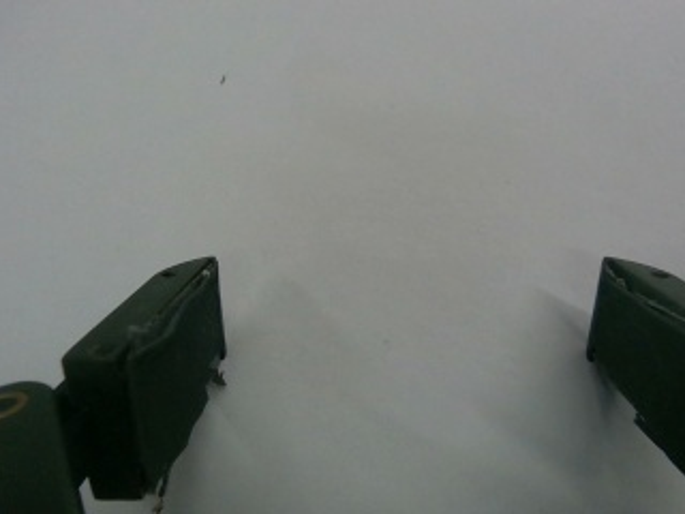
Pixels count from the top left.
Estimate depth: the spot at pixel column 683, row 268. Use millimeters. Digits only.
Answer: 108
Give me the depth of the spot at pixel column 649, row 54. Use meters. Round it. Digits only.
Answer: 0.14
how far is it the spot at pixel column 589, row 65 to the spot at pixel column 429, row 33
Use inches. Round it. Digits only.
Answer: 2
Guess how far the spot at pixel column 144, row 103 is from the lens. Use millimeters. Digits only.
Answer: 141
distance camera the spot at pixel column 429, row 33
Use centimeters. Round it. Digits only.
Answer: 15
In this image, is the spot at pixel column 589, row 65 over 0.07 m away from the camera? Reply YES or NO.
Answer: YES
